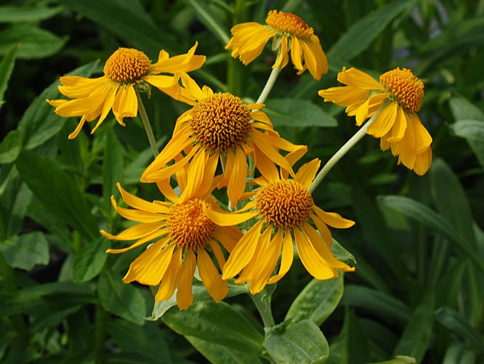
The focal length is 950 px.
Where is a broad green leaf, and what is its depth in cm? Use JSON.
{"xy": [215, 325], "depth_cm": 44.9}
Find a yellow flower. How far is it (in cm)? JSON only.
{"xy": [222, 142], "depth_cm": 38.2}
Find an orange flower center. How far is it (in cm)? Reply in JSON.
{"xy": [284, 203], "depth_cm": 37.6}
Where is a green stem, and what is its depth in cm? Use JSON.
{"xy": [341, 153], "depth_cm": 39.2}
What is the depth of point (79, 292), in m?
0.526
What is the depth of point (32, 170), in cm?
48.4
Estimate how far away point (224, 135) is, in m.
0.382
